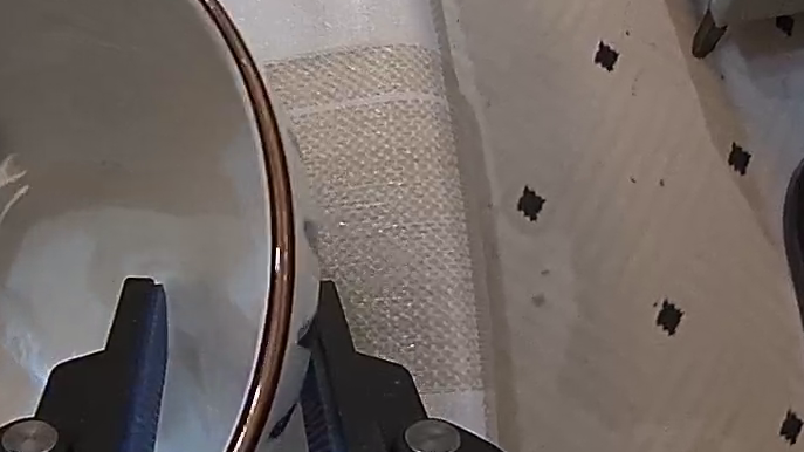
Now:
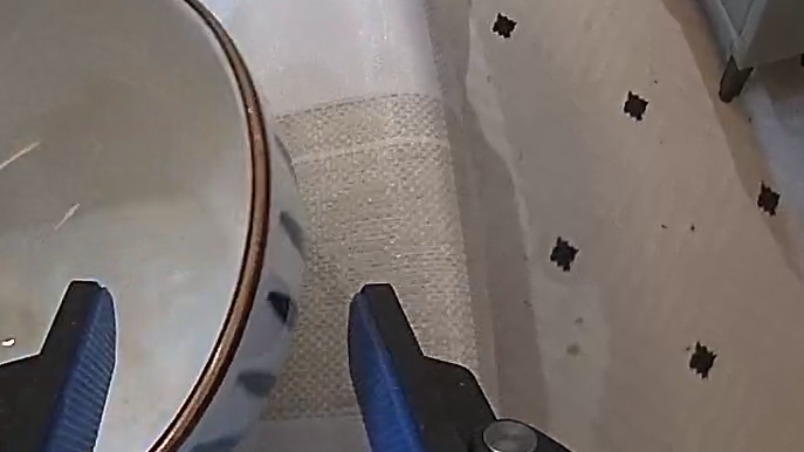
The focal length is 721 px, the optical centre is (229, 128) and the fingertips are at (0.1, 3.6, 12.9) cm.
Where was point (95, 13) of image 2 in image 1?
out of view
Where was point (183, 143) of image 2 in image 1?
[159, 101]
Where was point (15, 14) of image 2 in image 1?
out of view
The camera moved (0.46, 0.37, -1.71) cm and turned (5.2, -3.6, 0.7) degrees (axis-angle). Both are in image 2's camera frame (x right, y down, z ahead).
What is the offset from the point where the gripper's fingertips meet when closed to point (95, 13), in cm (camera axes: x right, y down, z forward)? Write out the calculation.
In image 1: out of view, so can't triangulate
Estimated depth ≈ 14.1 cm
Right of the camera = (x - centre x) × depth / focal length = (95 - 229) × 14.1 / 721 = -2.6 cm
Down from the camera = (y - centre y) × depth / focal length = (13 - 128) × 14.1 / 721 = -2.2 cm
Offset = (right, down, depth) - fingertips = (-2.6, -2.2, 14.1) - (0.1, 3.6, 12.9) = (-2.7, -5.8, 1.2) cm
Would the fingertips close on that exact spot? no
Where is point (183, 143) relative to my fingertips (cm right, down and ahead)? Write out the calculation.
In image 1: (159, 101)
Lens distortion: small
With the camera's turn undone = (159, 101) rotated by (-5.2, 3.6, -0.7) degrees = (205, 167)
Shift in y = 167 - 143 = 24 px
Pixels from centre = 167 - 128 = 39 px
Depth = (focal length × move down - pixels from centre × move ahead) / shift = (721 × 0.37 - 39 × (-1.71)) / 24 = (266.77 - (-66.69)) / 24 = 333.46 / 24 = 13.9 cm
Right of the camera = (x - centre x) × depth / focal length = (183 - 229) × 13.9 / 721 = -0.9 cm
Down from the camera = (y - centre y) × depth / focal length = (143 - 128) × 13.9 / 721 = 0.3 cm
Offset = (right, down, depth) - fingertips = (-0.9, 0.3, 13.9) - (0.1, 3.6, 12.9) = (-1.0, -3.3, 1.0) cm
Would the fingertips close on that exact spot? no
